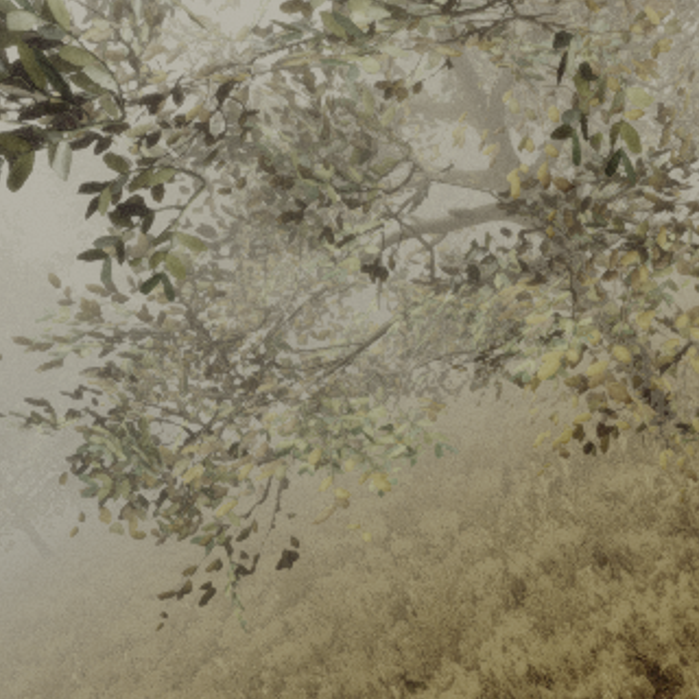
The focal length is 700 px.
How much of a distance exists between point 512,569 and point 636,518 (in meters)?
1.52

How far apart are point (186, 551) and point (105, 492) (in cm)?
1198

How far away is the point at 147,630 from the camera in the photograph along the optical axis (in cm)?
1404

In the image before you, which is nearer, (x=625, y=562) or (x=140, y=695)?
(x=625, y=562)

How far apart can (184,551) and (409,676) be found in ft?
42.1

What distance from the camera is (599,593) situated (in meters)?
6.57

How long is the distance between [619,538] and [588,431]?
3.06m

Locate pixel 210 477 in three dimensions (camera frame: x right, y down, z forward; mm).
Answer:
(-1411, 1363, 8070)

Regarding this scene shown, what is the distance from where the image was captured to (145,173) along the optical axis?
417 centimetres

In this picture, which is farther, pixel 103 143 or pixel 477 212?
pixel 477 212

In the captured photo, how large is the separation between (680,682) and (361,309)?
1331 inches

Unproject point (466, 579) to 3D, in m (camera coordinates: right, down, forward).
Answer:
(1.54, 2.90, 8.88)

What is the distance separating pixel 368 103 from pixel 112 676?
438 inches

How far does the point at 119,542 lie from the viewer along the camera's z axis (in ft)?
93.1

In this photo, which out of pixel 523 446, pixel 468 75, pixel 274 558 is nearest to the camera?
pixel 468 75

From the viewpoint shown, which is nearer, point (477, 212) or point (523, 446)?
point (477, 212)

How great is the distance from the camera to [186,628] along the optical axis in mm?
13863

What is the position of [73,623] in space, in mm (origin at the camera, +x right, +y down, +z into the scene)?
(-6101, 6251, 17890)

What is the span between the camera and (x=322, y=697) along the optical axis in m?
7.79

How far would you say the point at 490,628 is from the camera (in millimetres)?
7194

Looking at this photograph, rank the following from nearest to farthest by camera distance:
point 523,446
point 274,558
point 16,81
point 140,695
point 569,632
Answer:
point 16,81 → point 569,632 → point 140,695 → point 523,446 → point 274,558

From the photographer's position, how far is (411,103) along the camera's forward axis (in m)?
10.4
